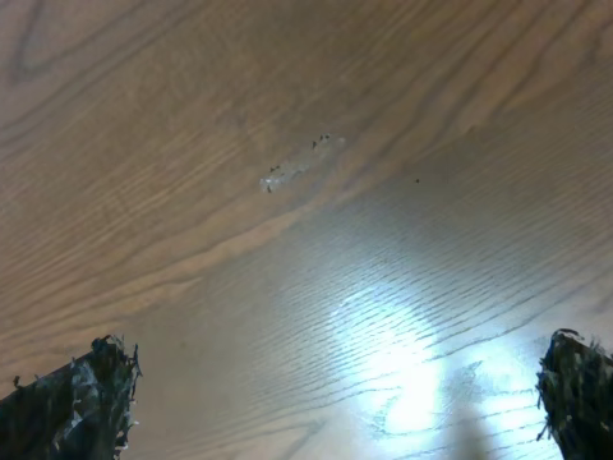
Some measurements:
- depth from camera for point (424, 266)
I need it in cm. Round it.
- About 34 cm
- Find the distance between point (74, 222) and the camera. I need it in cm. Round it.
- About 41 cm
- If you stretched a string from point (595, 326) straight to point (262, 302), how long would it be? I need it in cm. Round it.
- About 28 cm
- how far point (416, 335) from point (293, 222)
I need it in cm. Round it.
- About 15 cm
